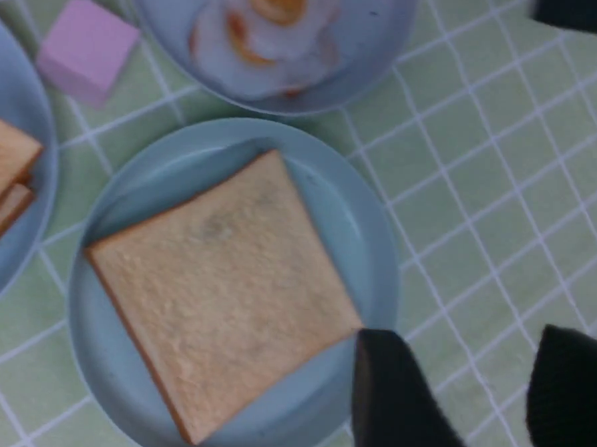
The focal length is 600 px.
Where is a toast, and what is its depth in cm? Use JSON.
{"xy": [217, 274], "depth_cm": 30.8}
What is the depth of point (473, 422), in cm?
38.2
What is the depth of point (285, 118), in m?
0.35
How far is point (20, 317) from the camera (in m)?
0.29
